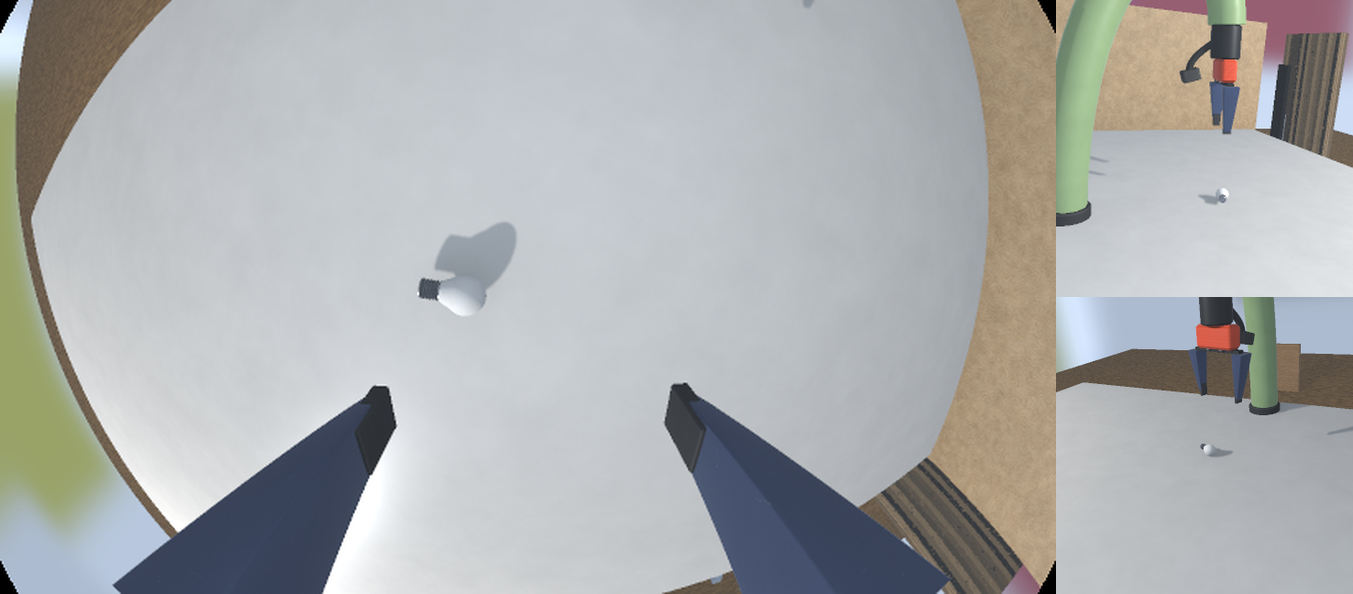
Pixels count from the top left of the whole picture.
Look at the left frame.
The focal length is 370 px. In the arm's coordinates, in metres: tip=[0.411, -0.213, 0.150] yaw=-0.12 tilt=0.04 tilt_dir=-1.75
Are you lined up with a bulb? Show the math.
Bulb: at (456, 292)
Going straight down, the gripper lands at: (529, 283)
Error right in the image ≈ -0.046 m
Error up in the image ≈ 0.002 m
Image right, in the arm's axes = (cos(yaw), sin(yaw)) = (cos(-0.12), sin(-0.12)) = (0.993, -0.120)
Image up, in the arm's axes = (-sin(yaw), cos(yaw)) = (0.120, 0.993)
Move = error right · image right + error up · image up = -0.046 · (0.993, -0.120) + 0.002 · (0.120, 0.993) = (-0.045, 0.008) m
New position = tip + move = (0.411, -0.213) + (-0.045, 0.008) = (0.366, -0.205) m
Length of the move = √((-0.045)² + 0.008²) = 0.046 m
Lined up (within 0.02 m)? 0.046 ≥ 0.02, so no
